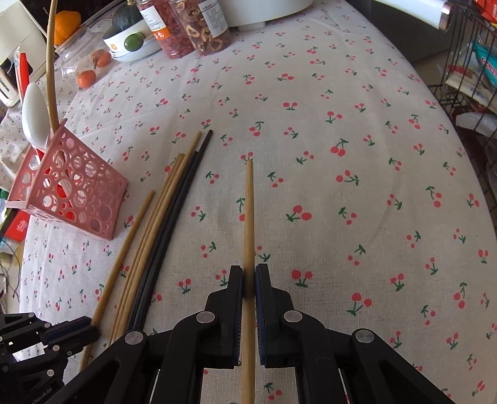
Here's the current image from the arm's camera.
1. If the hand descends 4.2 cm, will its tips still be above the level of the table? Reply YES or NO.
NO.
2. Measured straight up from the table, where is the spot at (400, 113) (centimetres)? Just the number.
0.0
